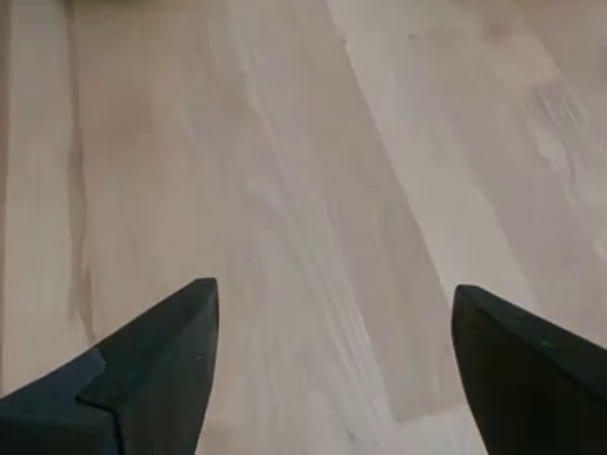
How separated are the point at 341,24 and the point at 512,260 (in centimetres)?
21.2

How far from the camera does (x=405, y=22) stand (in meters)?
0.399

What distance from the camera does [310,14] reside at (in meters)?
0.402

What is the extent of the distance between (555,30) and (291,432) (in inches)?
13.29

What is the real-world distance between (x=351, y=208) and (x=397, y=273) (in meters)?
0.048

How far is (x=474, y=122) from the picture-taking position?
353 millimetres

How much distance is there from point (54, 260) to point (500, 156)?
10.85 inches

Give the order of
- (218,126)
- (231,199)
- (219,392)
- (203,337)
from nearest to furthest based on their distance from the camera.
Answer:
(203,337)
(219,392)
(231,199)
(218,126)

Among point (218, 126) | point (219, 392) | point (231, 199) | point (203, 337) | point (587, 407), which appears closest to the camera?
point (587, 407)

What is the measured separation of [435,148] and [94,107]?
0.226 m

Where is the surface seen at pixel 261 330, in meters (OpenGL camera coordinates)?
(-0.022, -0.054, -0.285)

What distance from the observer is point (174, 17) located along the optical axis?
399 millimetres

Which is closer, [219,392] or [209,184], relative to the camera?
[219,392]

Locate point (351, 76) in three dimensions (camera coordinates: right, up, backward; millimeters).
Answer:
(33, 105, -373)

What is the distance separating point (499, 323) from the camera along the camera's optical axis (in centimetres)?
8.9

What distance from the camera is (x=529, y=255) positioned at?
0.308 m

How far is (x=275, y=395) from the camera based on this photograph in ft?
0.884

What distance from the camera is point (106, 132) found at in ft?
1.136

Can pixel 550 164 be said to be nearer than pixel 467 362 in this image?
No

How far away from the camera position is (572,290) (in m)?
0.298

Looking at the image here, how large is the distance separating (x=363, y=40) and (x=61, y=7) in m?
0.233

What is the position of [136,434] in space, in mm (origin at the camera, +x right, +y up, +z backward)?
(-20, -24, -63)

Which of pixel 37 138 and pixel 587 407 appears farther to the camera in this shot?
pixel 37 138
